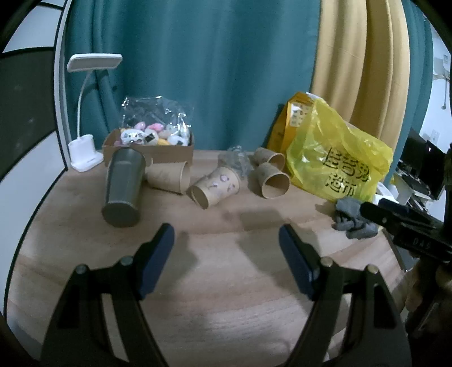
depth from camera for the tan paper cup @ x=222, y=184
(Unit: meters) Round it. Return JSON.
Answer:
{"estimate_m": 0.34}
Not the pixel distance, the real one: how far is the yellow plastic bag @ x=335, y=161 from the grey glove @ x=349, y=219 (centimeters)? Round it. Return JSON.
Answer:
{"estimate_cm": 18}
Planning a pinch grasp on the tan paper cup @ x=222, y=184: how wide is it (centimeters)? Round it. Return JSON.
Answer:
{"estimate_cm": 6}
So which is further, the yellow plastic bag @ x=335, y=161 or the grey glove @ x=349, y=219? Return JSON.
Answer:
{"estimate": "yellow plastic bag"}
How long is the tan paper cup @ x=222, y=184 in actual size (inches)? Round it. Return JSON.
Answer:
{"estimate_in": 4}
